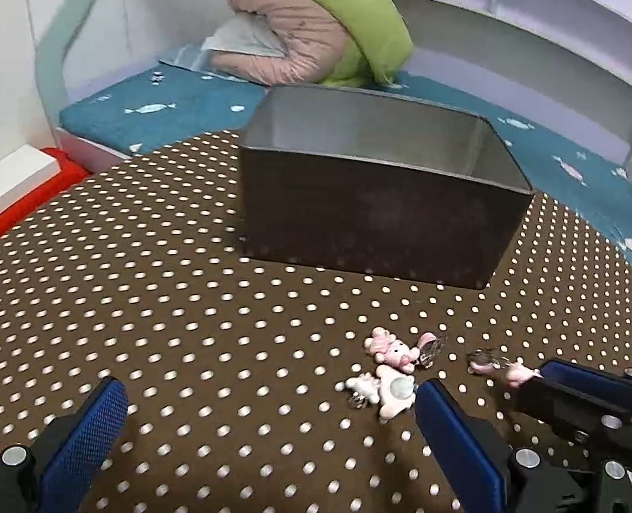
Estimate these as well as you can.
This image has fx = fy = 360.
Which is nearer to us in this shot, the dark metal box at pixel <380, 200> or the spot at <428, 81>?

the dark metal box at pixel <380, 200>

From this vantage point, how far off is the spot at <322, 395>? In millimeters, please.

approx. 146 mm

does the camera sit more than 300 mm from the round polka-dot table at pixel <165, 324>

no

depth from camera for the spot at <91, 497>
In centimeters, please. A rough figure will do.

approx. 10 cm

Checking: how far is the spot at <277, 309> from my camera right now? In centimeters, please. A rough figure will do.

approx. 18 cm

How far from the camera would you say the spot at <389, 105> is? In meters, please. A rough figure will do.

approx. 0.22 m

